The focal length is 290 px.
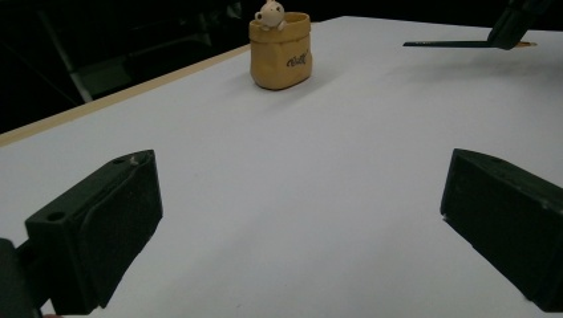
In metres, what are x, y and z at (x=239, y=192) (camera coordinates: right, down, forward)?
(-0.033, 0.027, 0.229)

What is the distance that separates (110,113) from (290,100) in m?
0.233

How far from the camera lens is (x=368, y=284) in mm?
160

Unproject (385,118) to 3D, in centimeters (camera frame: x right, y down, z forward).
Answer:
(10.8, -4.2, 29.8)

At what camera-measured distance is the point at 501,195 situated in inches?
2.84

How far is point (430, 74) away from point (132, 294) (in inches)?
15.68

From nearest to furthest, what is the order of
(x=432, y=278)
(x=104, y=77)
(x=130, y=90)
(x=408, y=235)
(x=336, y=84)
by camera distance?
(x=432, y=278)
(x=408, y=235)
(x=336, y=84)
(x=130, y=90)
(x=104, y=77)

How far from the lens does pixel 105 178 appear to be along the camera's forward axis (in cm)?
7.3

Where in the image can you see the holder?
(280, 51)

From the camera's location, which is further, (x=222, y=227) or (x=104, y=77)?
(x=104, y=77)

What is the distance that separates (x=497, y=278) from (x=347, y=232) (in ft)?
0.274

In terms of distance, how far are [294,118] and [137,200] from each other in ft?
0.818

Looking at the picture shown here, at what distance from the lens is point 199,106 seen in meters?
0.363

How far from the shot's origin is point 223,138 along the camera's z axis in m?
0.297

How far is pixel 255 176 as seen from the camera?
0.798 ft

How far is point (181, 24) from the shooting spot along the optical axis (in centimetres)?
141.3

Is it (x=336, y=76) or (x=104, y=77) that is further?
(x=104, y=77)

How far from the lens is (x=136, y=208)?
0.079 metres

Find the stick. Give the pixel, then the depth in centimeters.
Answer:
[458,44], 35.7 centimeters
